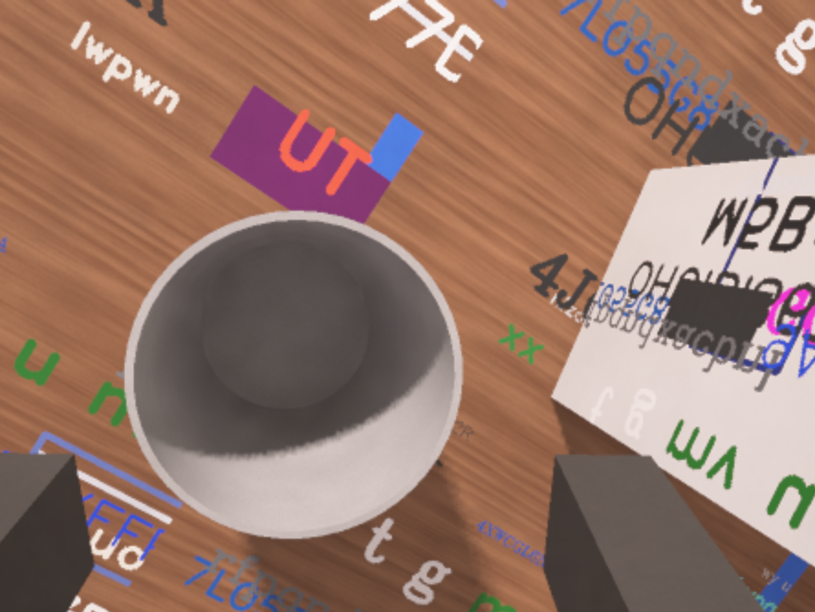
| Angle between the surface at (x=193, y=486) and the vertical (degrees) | 2° |
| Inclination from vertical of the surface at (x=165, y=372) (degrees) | 6° |
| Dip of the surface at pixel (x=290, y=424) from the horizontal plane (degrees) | 78° |
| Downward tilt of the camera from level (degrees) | 75° |
